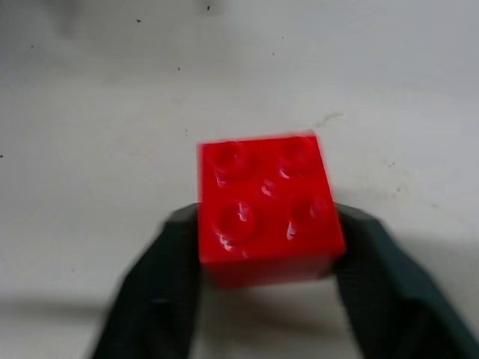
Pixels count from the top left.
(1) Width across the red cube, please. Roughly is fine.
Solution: ~3 centimeters.
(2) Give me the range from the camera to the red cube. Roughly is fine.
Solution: ~7 centimeters.
